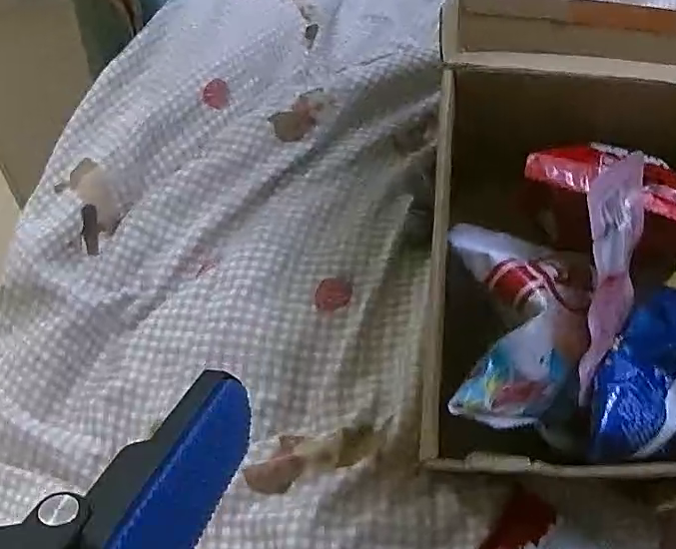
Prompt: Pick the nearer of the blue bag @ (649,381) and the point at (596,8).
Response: the blue bag @ (649,381)

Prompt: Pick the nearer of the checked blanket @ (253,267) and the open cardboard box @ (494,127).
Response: the open cardboard box

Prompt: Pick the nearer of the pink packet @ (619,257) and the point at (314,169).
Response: the pink packet @ (619,257)

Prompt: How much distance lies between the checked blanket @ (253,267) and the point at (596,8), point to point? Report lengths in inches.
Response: approx. 12.3 in

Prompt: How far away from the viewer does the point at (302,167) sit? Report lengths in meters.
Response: approx. 0.433 m

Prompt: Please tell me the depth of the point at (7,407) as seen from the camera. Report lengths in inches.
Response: approx. 12.7 in

